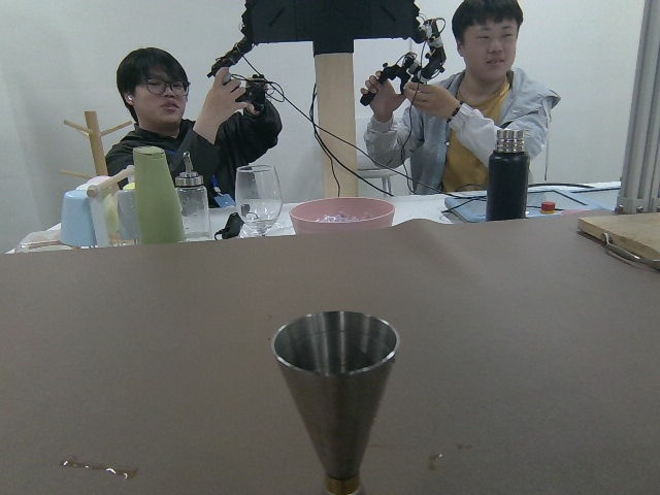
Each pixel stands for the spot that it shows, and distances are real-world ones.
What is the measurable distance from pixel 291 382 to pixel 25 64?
108.80 inches

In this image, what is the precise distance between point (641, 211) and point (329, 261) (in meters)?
0.489

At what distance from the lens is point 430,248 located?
63.1 cm

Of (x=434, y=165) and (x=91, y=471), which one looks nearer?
(x=91, y=471)

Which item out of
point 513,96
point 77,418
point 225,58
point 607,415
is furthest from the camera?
point 513,96

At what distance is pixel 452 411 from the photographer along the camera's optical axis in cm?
31.6

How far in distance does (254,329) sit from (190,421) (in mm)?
128

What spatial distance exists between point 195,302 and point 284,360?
0.362 meters

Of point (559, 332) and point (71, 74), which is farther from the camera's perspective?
point (71, 74)

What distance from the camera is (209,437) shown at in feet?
0.997

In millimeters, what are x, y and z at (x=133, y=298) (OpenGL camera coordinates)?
(-215, -53, -523)

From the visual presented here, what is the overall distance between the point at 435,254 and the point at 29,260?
55.5 centimetres

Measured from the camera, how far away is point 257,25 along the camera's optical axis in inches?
46.16

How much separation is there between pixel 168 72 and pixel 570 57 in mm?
2193

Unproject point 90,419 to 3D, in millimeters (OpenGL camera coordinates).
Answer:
(-164, -115, -327)

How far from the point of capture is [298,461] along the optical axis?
280mm

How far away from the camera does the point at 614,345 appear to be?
0.382 metres

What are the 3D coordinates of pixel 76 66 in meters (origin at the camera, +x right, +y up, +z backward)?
(-1.244, 0.901, -2.343)

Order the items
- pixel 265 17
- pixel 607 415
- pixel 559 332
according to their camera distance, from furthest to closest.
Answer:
pixel 265 17, pixel 559 332, pixel 607 415

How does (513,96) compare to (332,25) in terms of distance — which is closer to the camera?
(332,25)

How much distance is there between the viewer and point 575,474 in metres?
0.260

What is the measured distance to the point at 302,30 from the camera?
118.4 cm

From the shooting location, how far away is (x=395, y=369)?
366mm
